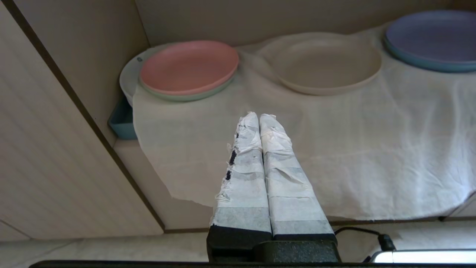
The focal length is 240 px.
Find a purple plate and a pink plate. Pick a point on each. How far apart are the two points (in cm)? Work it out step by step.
Purple plate: pixel (433, 34), depth ≈ 50.7 cm
Pink plate: pixel (195, 64), depth ≈ 52.3 cm
Offset across the image ≈ 50.8 cm
Depth offset = 52.3 - 50.7 = 1.6 cm
Total distance = √(offset across the image² + depth offset²) = √(50.8² + 1.6²) = 50.8 cm
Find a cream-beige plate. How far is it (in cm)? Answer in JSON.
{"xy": [329, 64], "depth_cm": 48.2}
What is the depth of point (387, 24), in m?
0.556
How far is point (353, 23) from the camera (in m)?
0.643
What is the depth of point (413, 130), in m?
0.423
